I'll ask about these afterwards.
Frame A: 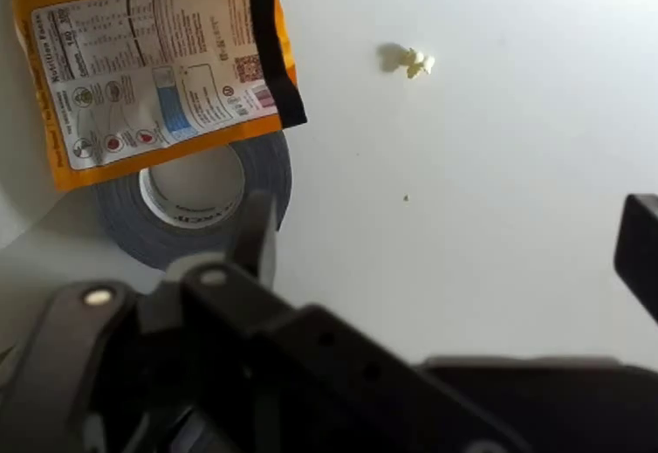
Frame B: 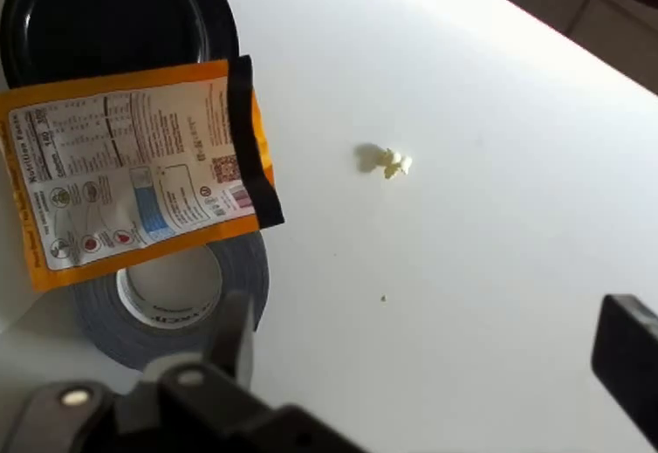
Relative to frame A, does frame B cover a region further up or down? up
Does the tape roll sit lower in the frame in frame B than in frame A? yes
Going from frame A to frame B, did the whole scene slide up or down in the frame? down
